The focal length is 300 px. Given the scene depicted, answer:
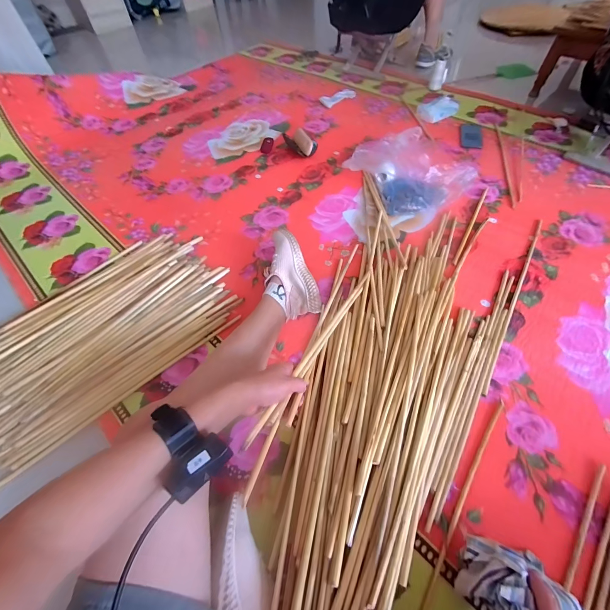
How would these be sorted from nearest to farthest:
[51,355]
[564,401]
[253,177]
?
[564,401], [51,355], [253,177]

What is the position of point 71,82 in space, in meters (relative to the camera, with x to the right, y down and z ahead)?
(-1.063, -1.015, 1.386)

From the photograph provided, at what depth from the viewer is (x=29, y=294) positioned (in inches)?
31.36

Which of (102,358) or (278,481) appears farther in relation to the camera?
(102,358)

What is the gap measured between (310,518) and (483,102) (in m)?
1.668

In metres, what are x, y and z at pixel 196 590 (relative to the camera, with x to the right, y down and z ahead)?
(-0.135, 0.354, 0.377)

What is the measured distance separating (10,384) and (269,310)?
0.538 meters

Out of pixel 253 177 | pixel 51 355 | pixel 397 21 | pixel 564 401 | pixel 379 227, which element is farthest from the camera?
pixel 397 21

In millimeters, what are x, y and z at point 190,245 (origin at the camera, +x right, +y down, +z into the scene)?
(-323, -168, 861)

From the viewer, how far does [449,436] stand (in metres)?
0.536

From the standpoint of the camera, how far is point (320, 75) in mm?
1629

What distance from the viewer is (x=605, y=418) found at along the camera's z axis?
1.836 feet

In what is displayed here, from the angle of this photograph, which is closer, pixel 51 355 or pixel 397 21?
pixel 51 355

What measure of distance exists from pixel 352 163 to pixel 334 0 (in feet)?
3.131

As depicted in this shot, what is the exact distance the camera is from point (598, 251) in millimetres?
794

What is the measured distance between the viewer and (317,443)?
508mm

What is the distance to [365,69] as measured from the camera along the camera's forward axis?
1.590 m

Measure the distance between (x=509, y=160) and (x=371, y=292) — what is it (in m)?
0.788

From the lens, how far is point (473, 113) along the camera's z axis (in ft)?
4.202

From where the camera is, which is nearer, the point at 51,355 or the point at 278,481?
the point at 278,481

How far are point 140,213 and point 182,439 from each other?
35.22 inches

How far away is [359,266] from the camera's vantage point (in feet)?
2.619

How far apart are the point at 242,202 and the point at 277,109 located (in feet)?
2.389
